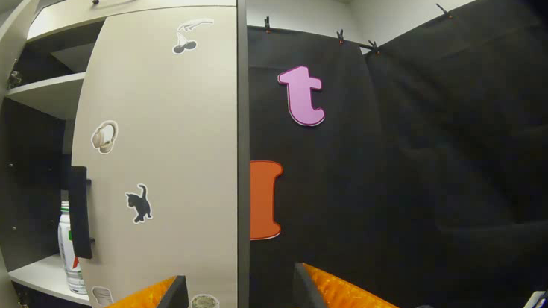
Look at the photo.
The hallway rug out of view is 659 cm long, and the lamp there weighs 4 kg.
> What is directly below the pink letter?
An orange letter-like shape
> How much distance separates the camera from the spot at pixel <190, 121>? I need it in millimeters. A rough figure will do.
~305mm
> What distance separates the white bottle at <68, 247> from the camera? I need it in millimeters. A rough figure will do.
~231mm
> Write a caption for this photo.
A gripper faces a pale cabinet door with stickers, beside a black cloth bearing a pink letter t.
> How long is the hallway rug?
659 cm
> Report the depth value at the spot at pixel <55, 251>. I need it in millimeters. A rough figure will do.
~388mm
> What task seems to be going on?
The gripper seems to be opening or closing a cabinet door.
